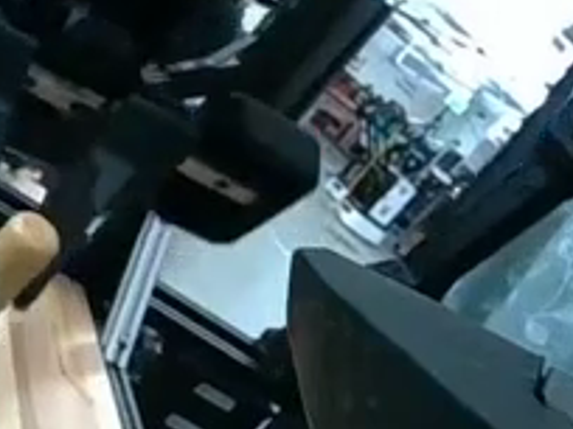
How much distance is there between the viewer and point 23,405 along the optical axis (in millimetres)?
568

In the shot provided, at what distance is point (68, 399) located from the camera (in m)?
0.622

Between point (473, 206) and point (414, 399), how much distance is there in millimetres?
868

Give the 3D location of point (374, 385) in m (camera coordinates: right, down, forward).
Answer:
(0.007, 0.015, 0.087)

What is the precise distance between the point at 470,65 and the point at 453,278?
3.735m

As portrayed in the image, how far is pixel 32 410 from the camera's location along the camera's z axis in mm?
571

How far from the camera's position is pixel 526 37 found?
4.478 meters

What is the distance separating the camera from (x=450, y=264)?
0.936m

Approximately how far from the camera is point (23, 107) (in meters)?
0.309

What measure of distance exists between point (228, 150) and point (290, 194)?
0.028 meters

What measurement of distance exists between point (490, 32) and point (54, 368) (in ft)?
13.725

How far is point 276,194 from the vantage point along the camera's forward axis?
1.103 feet

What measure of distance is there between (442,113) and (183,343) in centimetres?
375.7

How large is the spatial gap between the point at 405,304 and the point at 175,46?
0.763 feet

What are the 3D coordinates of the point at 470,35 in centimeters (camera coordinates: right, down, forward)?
(84.0, -86.2, 460.0)

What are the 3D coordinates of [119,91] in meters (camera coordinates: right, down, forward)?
(-0.058, -0.043, 0.312)

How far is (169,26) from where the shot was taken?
30.1 cm

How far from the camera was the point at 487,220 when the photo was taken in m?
0.926
